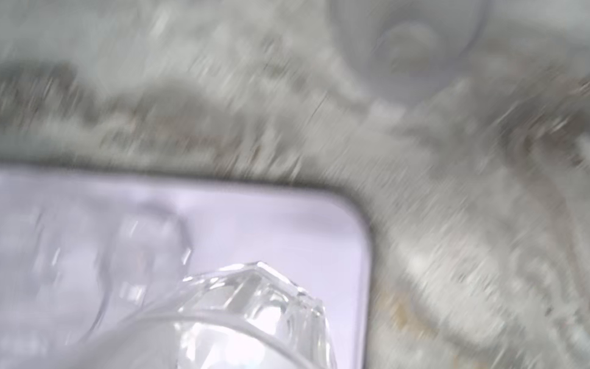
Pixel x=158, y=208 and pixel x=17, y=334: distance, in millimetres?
Roughly 131 millimetres in a straight line.
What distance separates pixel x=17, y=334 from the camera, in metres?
I'd say 0.307 metres.
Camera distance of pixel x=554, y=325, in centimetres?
Roughly 22.3 centimetres from the viewpoint.
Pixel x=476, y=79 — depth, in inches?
The depth is 10.1 inches.
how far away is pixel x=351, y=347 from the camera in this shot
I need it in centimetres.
That's 24.9 centimetres.
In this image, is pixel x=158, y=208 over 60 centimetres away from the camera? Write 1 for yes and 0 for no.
0
